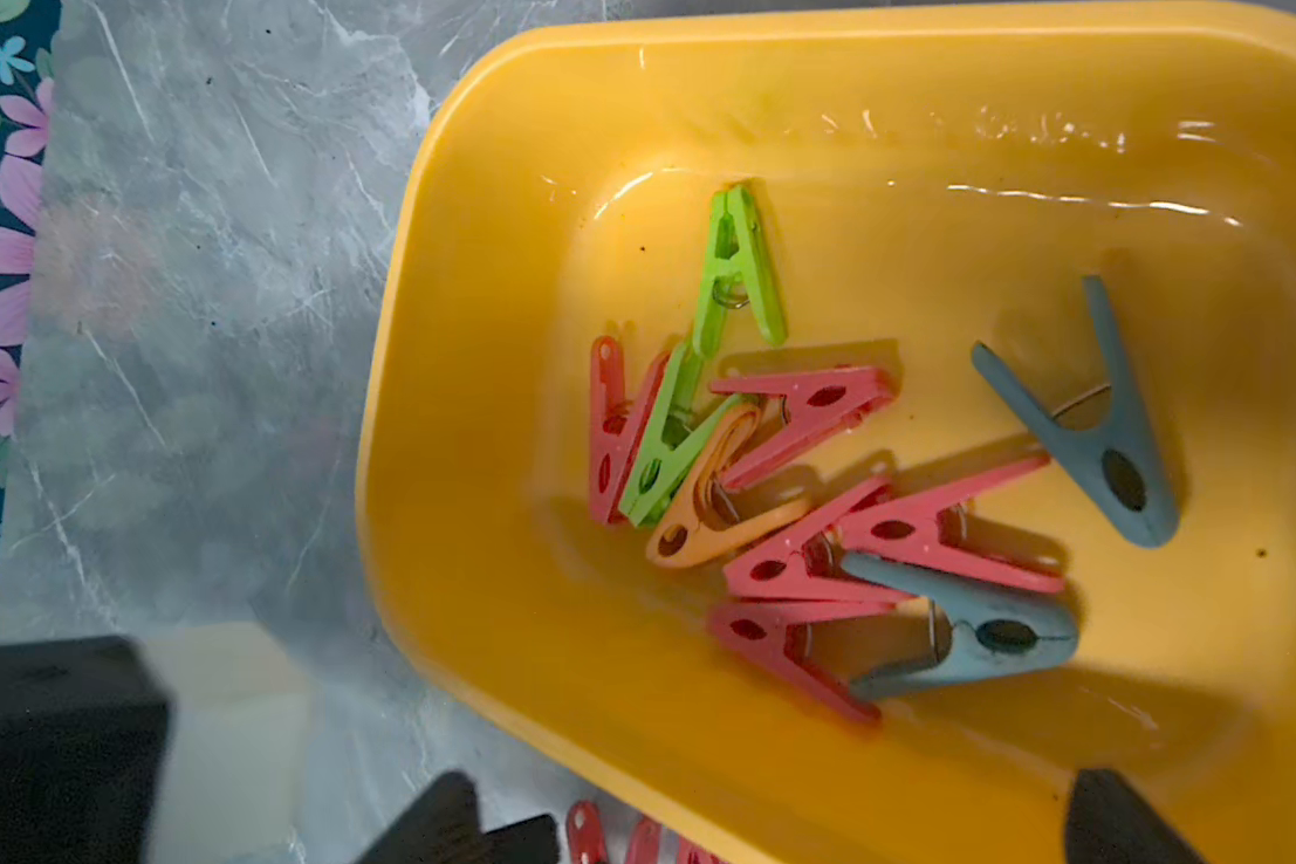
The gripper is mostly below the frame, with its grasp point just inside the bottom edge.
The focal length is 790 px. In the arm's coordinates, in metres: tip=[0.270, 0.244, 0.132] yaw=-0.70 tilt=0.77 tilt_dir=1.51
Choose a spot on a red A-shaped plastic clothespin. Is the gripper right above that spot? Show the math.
Red A-shaped plastic clothespin: pixel (824, 396)
Spot straight below the gripper: (976, 654)
Offset right in the picture ~ -0.040 m
Offset up in the picture ~ 0.059 m
Picture right, in the arm's axes = (cos(yaw), sin(yaw)) = (cos(-0.70), sin(-0.70)) = (0.765, -0.644)
Picture up, in the arm's axes = (-sin(yaw), cos(yaw)) = (0.644, 0.765)
Move = offset right * picture right + offset up * picture up = -0.040 * (0.765, -0.644) + 0.059 * (0.644, 0.765) = (0.007, 0.071) m
Target = tip + move = (0.270, 0.244) + (0.007, 0.071) = (0.277, 0.315) m
Distance to move = sqrt(0.007**2 + 0.071**2) = 0.071 m
Lined up (within 0.02 m)? 0.071 >= 0.02, so no
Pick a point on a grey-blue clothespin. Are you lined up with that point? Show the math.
Grey-blue clothespin: pixel (1112, 459)
Spot straight below the gripper: (976, 654)
Offset right in the picture ~ 0.031 m
Offset up in the picture ~ 0.043 m
Picture right, in the arm's axes = (cos(yaw), sin(yaw)) = (cos(-0.70), sin(-0.70)) = (0.765, -0.644)
Picture up, in the arm's axes = (-sin(yaw), cos(yaw)) = (0.644, 0.765)
Move = offset right * picture right + offset up * picture up = 0.031 * (0.765, -0.644) + 0.043 * (0.644, 0.765) = (0.051, 0.013) m
Target = tip + move = (0.270, 0.244) + (0.051, 0.013) = (0.321, 0.257) m
Distance to move = sqrt(0.051**2 + 0.013**2) = 0.053 m
Lined up (within 0.02 m)? 0.053 >= 0.02, so no
